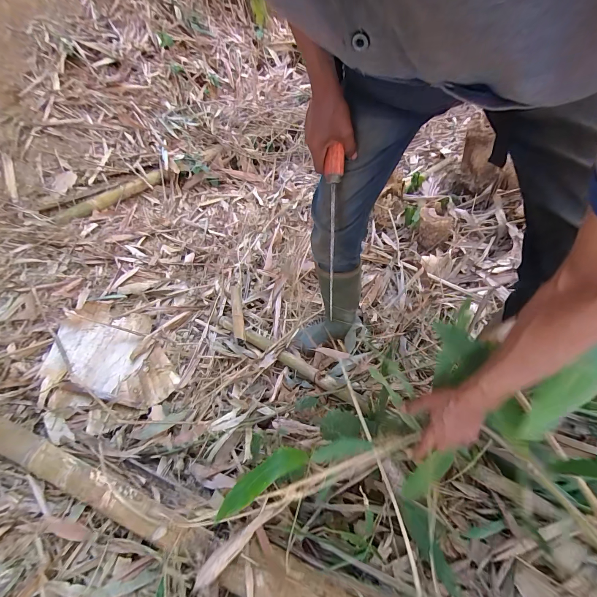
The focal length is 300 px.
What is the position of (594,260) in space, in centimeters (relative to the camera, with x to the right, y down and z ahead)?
(22.7, -2.9, 22.9)

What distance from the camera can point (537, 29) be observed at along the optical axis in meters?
0.14

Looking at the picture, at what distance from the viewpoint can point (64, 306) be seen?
1071 mm

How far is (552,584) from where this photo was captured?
0.51 meters

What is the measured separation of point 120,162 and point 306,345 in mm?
1371

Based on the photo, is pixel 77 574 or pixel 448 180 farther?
pixel 448 180

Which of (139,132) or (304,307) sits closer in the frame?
(304,307)

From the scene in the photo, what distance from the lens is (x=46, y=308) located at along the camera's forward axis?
104.2cm

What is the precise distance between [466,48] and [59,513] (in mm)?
961

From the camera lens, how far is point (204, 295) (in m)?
1.07

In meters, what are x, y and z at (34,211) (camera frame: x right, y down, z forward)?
(-1.133, -0.374, 1.278)

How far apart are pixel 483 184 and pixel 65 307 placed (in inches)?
63.69

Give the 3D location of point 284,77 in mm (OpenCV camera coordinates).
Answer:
(-108, -1734, 2341)

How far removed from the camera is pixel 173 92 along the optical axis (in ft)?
5.70

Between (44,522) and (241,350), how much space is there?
21.15 inches

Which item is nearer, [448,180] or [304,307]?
[304,307]

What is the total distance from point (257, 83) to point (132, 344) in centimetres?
205.0

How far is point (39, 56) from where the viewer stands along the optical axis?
1.52 meters

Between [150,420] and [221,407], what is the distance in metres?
0.18

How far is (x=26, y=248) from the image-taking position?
119.3 cm

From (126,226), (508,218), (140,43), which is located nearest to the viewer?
(508,218)

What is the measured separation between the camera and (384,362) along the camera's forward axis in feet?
2.72

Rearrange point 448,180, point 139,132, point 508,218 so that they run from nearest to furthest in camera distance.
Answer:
point 508,218 < point 448,180 < point 139,132
